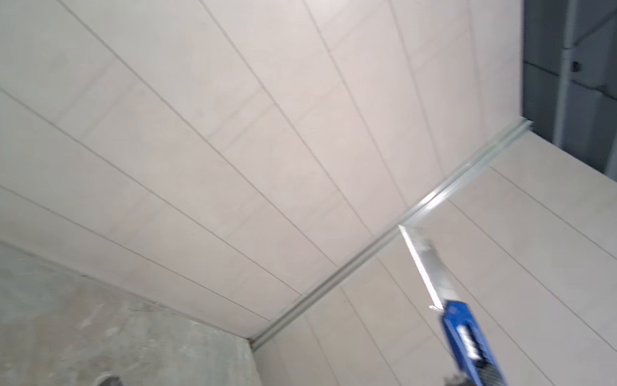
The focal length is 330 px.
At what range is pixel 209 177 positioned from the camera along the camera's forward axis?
60.3cm

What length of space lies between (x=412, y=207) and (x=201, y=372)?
64.9cm

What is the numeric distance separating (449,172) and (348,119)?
1.273 ft

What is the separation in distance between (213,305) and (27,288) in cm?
42.0

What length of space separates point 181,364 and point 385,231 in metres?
0.597

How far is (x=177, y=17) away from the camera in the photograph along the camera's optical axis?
433 mm

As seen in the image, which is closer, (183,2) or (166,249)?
(183,2)

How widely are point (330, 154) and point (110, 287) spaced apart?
50.5cm

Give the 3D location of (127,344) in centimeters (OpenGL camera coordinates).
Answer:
(-32.4, -25.3, -55.6)

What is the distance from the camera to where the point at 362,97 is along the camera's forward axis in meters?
0.639

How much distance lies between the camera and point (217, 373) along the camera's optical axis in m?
0.717

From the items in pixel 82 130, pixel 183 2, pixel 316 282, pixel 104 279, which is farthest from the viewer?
pixel 316 282

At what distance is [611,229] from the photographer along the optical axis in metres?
0.720

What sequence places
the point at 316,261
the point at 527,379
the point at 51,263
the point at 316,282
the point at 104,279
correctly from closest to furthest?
1. the point at 51,263
2. the point at 104,279
3. the point at 527,379
4. the point at 316,261
5. the point at 316,282

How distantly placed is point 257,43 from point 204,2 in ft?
0.296

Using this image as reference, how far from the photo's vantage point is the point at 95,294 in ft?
1.859

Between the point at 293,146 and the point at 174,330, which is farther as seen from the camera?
the point at 174,330

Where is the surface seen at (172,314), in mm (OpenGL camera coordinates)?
(-311, -258, -718)

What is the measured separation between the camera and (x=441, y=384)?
731 millimetres

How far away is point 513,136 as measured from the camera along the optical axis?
881 mm

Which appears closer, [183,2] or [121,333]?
[183,2]

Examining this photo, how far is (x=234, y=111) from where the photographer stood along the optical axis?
0.546m

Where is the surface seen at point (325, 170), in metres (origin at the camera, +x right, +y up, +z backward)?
(0.032, 0.043, -0.713)
